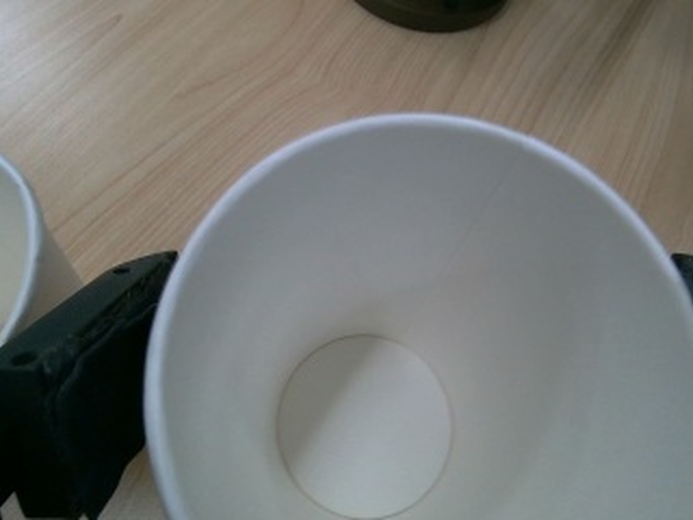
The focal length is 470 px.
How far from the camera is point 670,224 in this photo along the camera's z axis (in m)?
0.218

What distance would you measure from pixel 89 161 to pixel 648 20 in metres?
0.326

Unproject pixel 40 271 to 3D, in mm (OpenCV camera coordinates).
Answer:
(-58, 2, 91)

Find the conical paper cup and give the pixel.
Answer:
[432,358]

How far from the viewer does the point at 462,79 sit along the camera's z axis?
0.246 meters

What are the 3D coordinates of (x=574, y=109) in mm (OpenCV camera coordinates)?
(122, -80, 244)

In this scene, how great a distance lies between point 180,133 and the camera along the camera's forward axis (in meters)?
0.215

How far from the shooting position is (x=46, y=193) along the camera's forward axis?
0.197m

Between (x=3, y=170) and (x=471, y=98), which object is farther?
(x=471, y=98)

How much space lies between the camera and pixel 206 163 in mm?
209

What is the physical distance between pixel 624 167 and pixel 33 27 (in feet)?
0.983

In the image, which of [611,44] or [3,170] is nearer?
[3,170]

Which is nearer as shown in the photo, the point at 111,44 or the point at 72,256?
the point at 72,256

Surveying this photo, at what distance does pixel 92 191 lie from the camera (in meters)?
0.199

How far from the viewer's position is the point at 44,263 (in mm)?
94

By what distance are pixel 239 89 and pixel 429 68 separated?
0.326 feet

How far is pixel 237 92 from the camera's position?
22.8 centimetres

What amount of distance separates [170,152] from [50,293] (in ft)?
0.417
